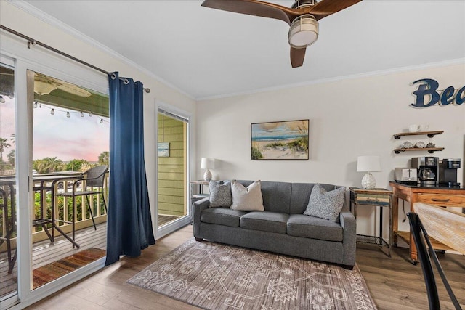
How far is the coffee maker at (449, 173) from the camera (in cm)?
275.0
